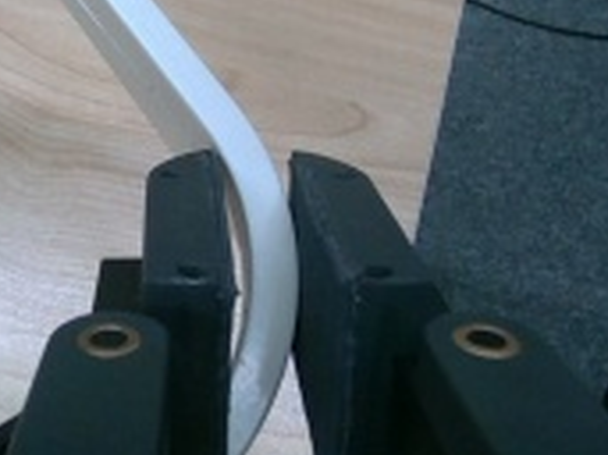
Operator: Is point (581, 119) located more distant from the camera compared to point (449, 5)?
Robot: yes
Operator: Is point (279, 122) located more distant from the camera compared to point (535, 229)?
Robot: no
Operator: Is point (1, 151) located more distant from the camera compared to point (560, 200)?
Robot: no
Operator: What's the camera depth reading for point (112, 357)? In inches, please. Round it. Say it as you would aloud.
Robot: three inches
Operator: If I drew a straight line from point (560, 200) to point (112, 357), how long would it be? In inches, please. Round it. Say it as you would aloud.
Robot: thirty-seven inches
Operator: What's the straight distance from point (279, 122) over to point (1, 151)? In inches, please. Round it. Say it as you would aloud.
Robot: three inches
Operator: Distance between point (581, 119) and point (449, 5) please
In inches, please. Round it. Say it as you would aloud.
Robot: thirty-one inches
